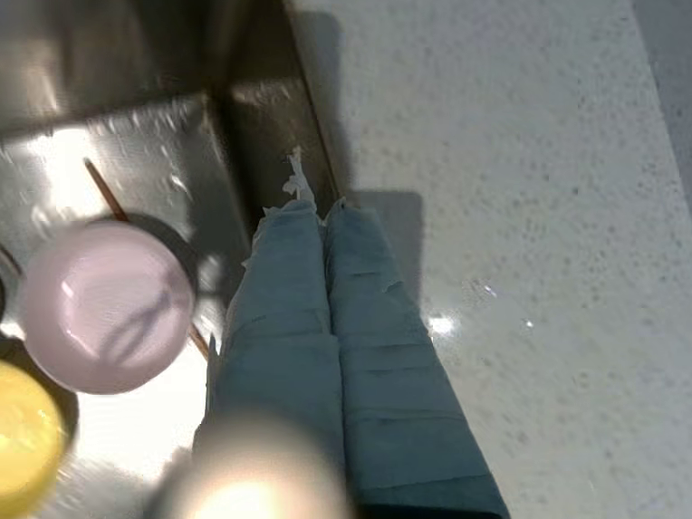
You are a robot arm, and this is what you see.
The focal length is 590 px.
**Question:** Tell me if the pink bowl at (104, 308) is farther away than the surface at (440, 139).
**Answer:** yes

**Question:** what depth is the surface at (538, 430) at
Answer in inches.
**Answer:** about 11.0 inches

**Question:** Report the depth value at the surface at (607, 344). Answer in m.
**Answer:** about 0.291 metres

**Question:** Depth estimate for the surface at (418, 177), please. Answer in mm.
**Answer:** about 265 millimetres

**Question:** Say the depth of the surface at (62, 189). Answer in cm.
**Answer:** about 41.3 centimetres

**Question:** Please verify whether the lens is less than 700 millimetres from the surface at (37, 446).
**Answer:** yes

